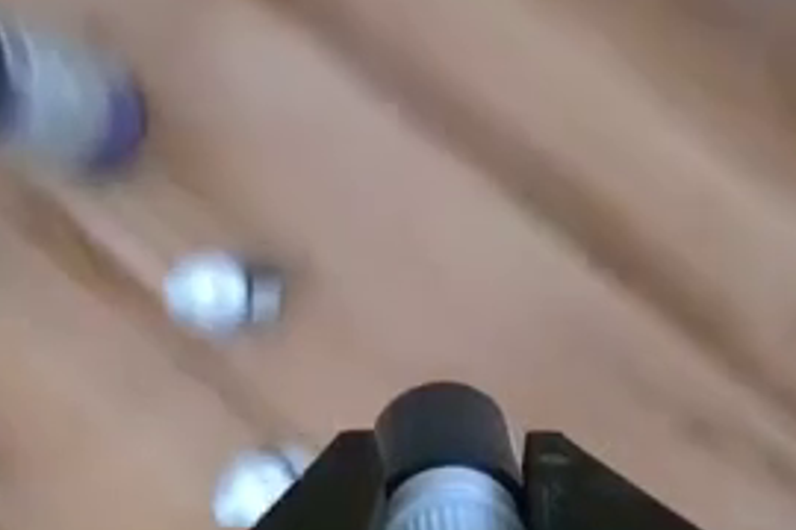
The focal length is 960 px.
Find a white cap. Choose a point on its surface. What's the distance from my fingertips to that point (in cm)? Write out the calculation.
Where the fingertips would meet: pixel (458, 468), depth: about 10.9 cm
White cap: pixel (222, 292), depth: about 24.7 cm
Ahead = object depth - fingertip depth = 24.7 - 10.9 = 13.8 cm
Right of the fingertips: about -4.7 cm
Down from the fingertips: about -2.2 cm
Total distance = sqrt(ahead^2 + right^2 + down^2) = sqrt(13.8^2 + (-4.7)^2 + (-2.2)^2) = 14.7 cm
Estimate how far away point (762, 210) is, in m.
0.242
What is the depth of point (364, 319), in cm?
27.3
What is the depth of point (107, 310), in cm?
29.5
